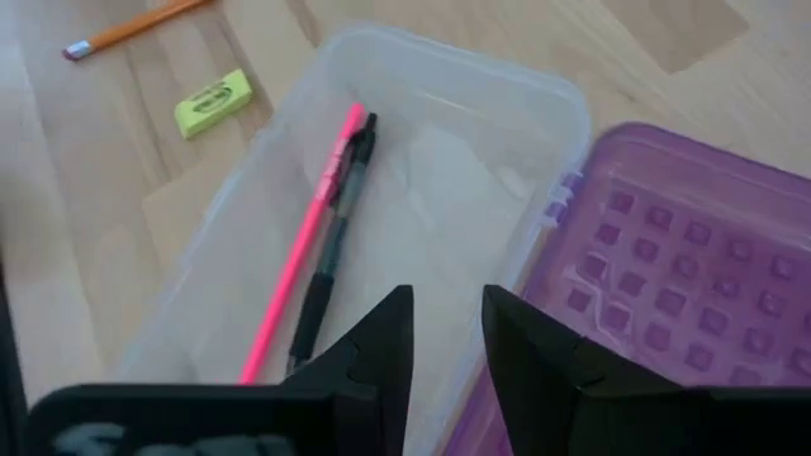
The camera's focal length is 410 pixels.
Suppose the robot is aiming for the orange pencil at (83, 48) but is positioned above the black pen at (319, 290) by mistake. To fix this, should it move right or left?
left
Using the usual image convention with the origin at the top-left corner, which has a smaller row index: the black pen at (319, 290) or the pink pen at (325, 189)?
the pink pen
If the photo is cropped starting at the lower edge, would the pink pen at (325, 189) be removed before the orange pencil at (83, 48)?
yes
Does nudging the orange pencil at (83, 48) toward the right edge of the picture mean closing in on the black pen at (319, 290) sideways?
yes
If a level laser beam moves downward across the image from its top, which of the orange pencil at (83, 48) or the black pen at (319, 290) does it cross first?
the orange pencil
